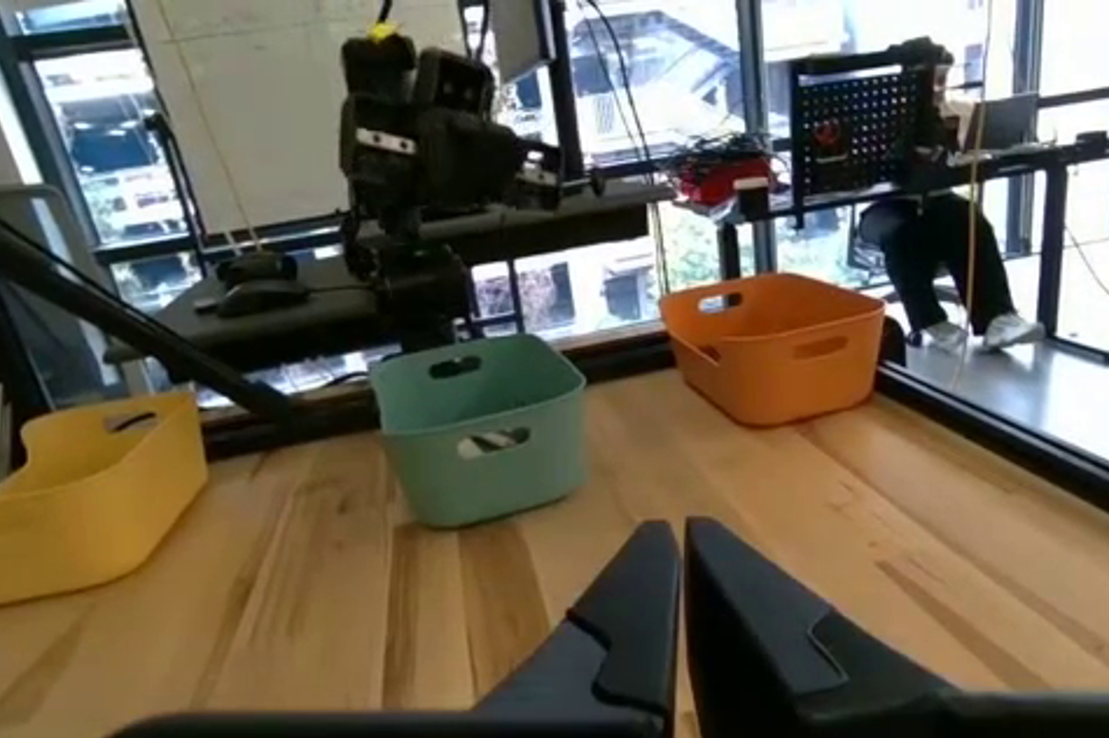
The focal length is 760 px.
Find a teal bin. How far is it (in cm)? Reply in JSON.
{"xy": [479, 398], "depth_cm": 67.6}
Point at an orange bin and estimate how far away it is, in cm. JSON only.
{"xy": [801, 351], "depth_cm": 57.4}
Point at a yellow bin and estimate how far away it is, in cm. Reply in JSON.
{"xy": [64, 528], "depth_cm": 47.9}
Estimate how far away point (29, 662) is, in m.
0.435
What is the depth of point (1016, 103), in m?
2.781
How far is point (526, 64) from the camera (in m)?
1.159
